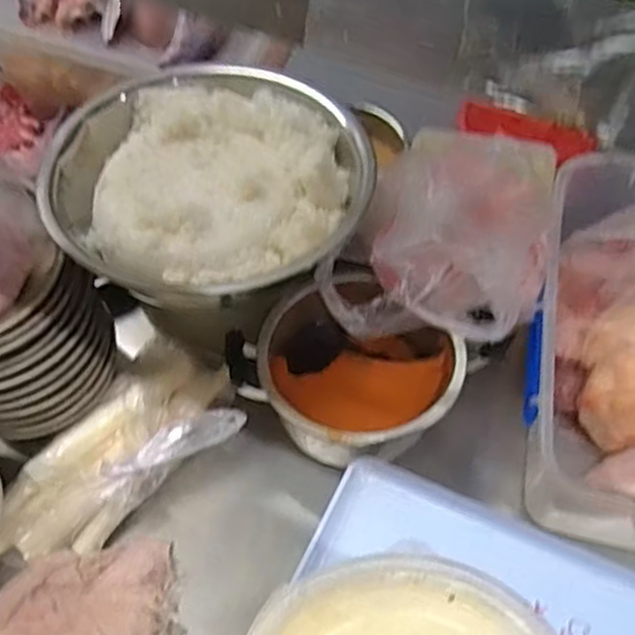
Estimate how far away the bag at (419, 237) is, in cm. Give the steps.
Opposite edges: (316, 271), (546, 269)
True size ~ 22.5 cm
Size in pixels = sqrt((546 - 316)**2 + (271 - 269)**2) = 230 px
Focal length ~ 690 px
Depth = focal length * true size / size in pixels = 690 * 22.5 / 230 = 67.5 cm
